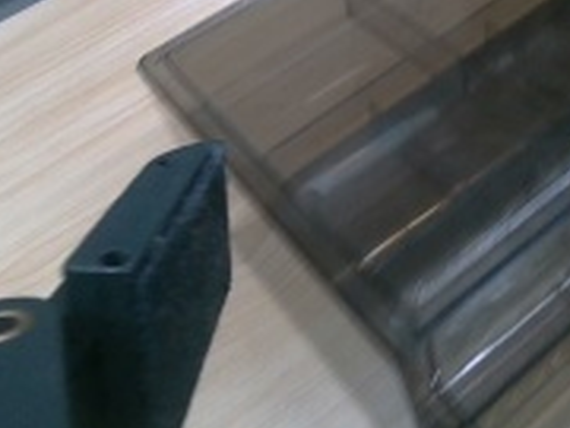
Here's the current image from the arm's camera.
What distance is the point at (419, 90) from the camera at, in cm?
20.5
Let me know the depth of the point at (482, 309). I need it in cm.
15.8
quick check: the point at (172, 201) or the point at (470, 258) closer to cam?
point at (172, 201)
Where along the depth axis is the point at (96, 42), counting from the camera, in cm?
39.3
Ranking the point at (115, 49) and the point at (11, 255) by distance from the camera, which comes out farther?
point at (115, 49)
